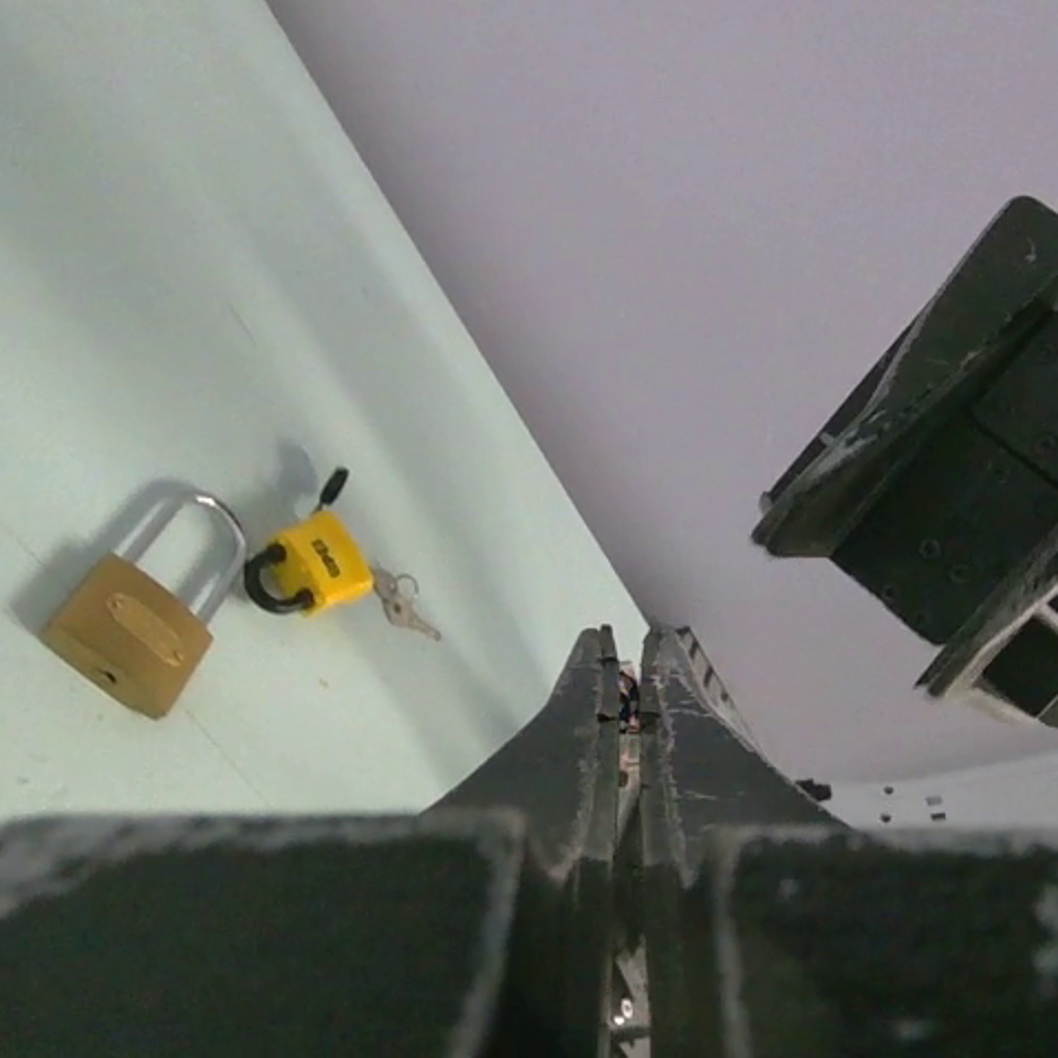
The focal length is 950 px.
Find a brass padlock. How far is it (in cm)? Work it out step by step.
Location: (128, 638)
Endpoints: (108, 554), (213, 638)
Size in pixels = sqrt((213 - 108)**2 + (638 - 554)**2) = 134 px
Physical size ~ 5.4 cm
Depth = focal length * physical size / size in pixels = 950 * 5.4 / 134 = 38.3 cm
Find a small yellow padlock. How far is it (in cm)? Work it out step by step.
Location: (311, 560)
Endpoints: (290, 527), (361, 596)
Size in pixels = sqrt((361 - 290)**2 + (596 - 527)**2) = 99 px
Physical size ~ 4.9 cm
Depth = focal length * physical size / size in pixels = 950 * 4.9 / 99 = 47.0 cm
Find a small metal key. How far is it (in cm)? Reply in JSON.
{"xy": [395, 585], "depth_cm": 55.5}
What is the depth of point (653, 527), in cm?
86.4
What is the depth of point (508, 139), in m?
0.758
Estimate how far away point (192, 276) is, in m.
0.516
